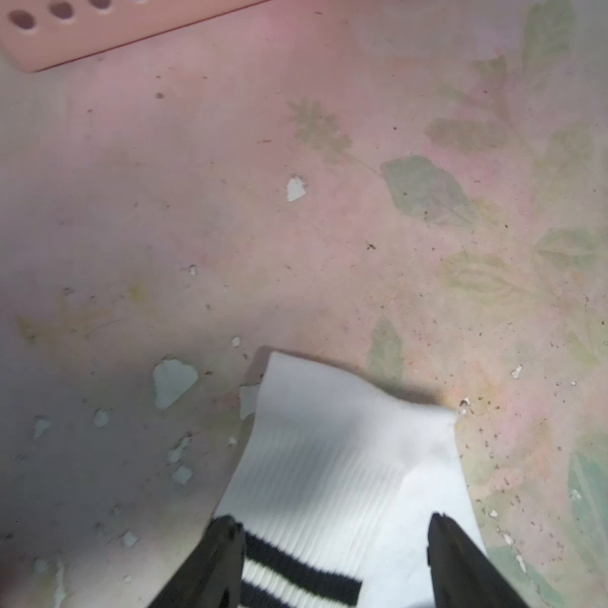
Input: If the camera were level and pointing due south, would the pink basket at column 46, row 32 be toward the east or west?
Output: east
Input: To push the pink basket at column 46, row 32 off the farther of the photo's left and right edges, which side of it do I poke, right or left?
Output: left
